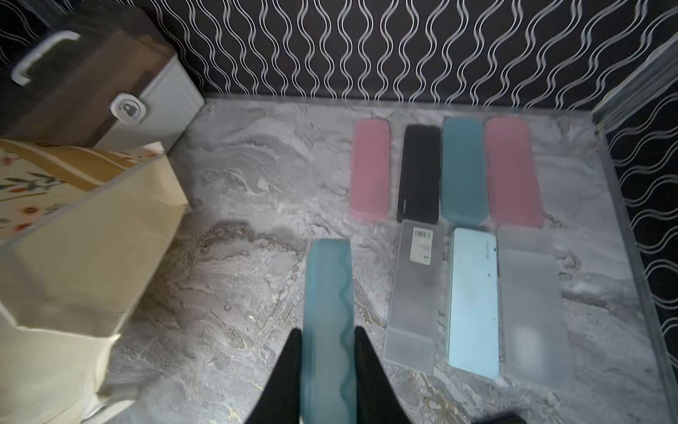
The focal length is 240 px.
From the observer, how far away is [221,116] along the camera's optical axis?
615 mm

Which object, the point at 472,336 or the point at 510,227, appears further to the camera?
the point at 510,227

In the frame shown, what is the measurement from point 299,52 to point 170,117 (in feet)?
1.157

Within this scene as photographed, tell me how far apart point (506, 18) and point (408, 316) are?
1.734ft

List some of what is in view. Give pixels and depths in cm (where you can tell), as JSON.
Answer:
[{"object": "pencil case", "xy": [327, 287]}, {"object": "barcode sticker", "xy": [422, 246], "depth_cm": 40.2}]

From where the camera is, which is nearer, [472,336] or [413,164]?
[472,336]

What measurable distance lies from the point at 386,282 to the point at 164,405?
1.325ft

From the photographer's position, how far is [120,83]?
486mm

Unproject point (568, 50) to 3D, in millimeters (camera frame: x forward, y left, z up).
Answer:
(455, -459, 284)

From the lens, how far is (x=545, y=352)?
1.121ft

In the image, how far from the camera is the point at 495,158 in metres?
0.469

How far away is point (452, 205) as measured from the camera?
0.434 m

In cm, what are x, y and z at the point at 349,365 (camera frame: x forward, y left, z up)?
(7.7, -0.6, -4.8)

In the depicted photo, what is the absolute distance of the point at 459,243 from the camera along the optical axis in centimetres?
39.7

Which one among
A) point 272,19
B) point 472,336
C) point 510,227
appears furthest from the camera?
point 272,19

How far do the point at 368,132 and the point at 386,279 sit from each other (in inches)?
11.83

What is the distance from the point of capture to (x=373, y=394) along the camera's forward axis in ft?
0.207

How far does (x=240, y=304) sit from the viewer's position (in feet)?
1.402
